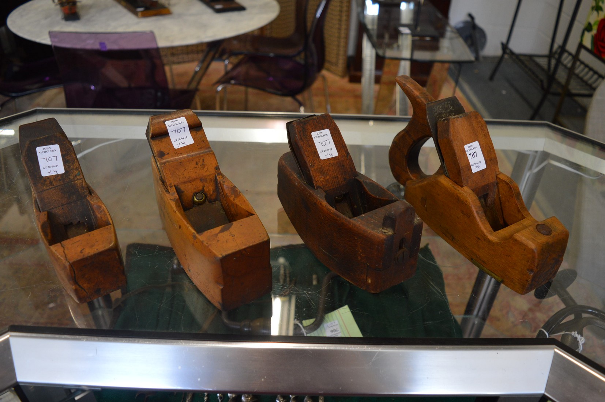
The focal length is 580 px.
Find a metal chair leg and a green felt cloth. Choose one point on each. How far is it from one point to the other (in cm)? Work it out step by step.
Metal chair leg: at (326, 94), depth ≈ 190.5 cm
Green felt cloth: at (294, 277), depth ≈ 72.0 cm
Gap in the image plane ≈ 45.3 cm
Depth gap = 190.5 − 72.0 = 118.5 cm
Total distance = √(gap in the image plane² + depth gap²) = √(45.3² + 118.5²) = 126.9 cm
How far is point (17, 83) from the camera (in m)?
1.588
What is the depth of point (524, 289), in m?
0.681
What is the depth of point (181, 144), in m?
0.713
